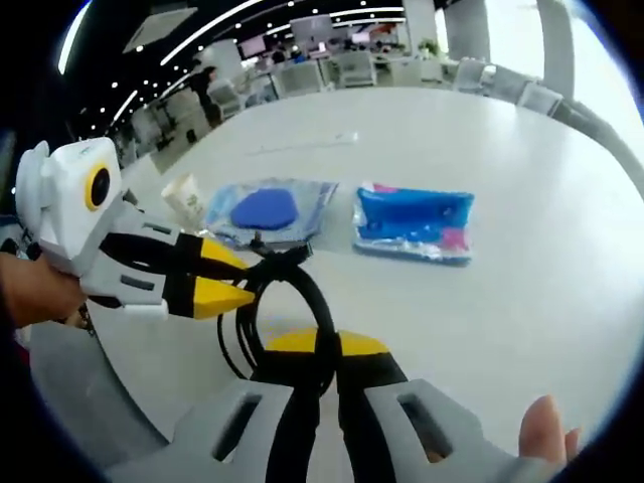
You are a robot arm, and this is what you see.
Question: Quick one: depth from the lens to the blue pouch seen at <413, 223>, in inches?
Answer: 8.9 inches

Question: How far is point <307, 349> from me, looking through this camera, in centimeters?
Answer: 8.1 centimeters

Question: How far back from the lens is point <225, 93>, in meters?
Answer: 2.110 meters

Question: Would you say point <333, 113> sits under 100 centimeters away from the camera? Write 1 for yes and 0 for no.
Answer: 1

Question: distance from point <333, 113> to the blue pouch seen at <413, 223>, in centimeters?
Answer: 49.9 centimeters

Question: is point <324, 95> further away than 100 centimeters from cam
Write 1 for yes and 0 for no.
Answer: 0

